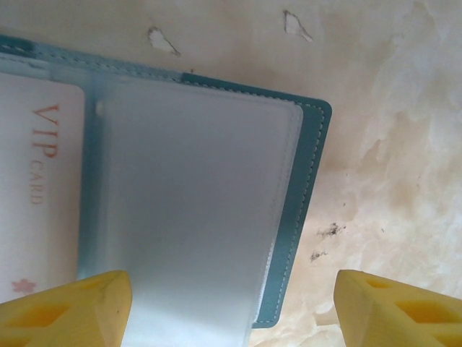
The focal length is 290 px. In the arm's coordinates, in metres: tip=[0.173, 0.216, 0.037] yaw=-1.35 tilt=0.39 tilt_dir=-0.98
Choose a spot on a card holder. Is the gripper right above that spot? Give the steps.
Card holder: pixel (312, 181)
Where the gripper would land: (224, 269)
Error right in the image ~ 0.053 m
Error up in the image ~ 0.019 m
Image right, in the arm's axes = (cos(yaw), sin(yaw)) = (cos(-1.35), sin(-1.35)) = (0.219, -0.976)
Image up, in the arm's axes = (-sin(yaw), cos(yaw)) = (0.976, 0.219)
Move = error right * image right + error up * image up = 0.053 * (0.219, -0.976) + 0.019 * (0.976, 0.219) = (0.030, -0.048) m
Goal = tip + move = (0.173, 0.216) + (0.030, -0.048) = (0.203, 0.168) m
Distance to move = sqrt(0.030**2 + (-0.048)**2) = 0.057 m
Lined up (within 0.02 m)? 0.057 >= 0.02, so no
